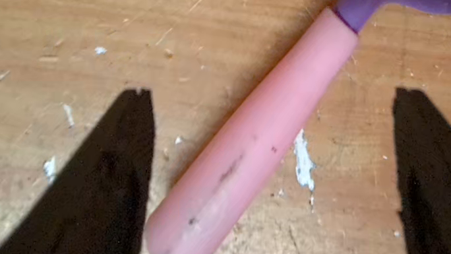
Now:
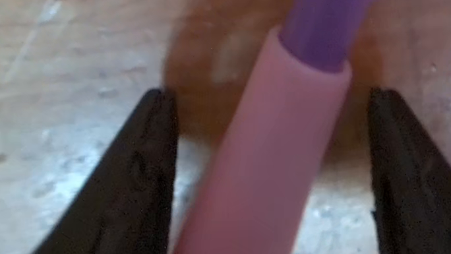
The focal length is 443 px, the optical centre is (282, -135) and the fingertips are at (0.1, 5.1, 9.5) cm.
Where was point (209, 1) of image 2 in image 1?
[304, 2]
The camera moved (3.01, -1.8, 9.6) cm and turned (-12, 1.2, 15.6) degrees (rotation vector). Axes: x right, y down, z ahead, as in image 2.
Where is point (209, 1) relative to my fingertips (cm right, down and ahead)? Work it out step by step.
In image 1: (304, 2)
Lens distortion: small
Without the rotation = (304, 2) rotated by (12, -1.2, -15.6) degrees = (316, -103)
Disparity in x = 316 - 209 = 107 px
Pixels from centre = 316 - 282 = 34 px
Depth = (focal length × move right - pixels from centre × move ahead) / disparity = (443 × 3.01 - 34 × 9.6) / 107 = (1333.43 - 326.4) / 107 = 1007.03 / 107 = 9.4 cm
Right of the camera ≈ -1.5 cm
Down from the camera ≈ 2.7 cm
Offset = (right, down, depth) - fingertips = (-1.5, 2.7, 9.4) - (0.1, 5.1, 9.5) = (-1.6, -2.4, -0.1) cm
Is that point where the fingertips would close? no
